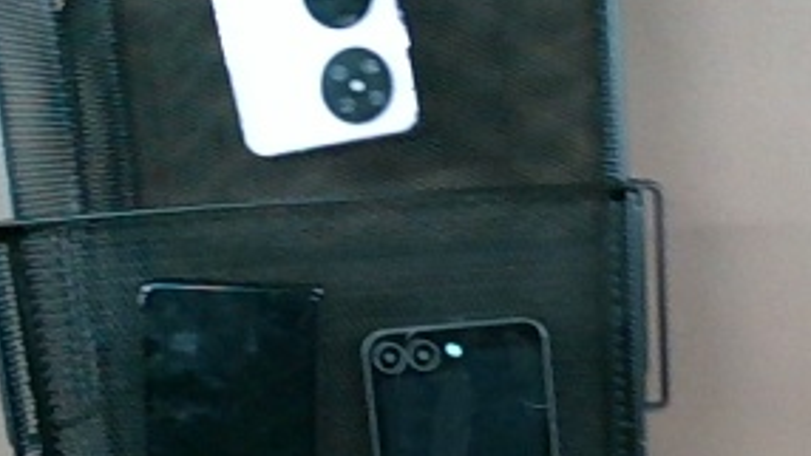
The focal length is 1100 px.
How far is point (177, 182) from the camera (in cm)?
55.2
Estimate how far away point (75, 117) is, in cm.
49.0
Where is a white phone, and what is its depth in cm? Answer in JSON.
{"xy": [313, 43], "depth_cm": 46.1}
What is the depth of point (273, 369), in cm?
43.1
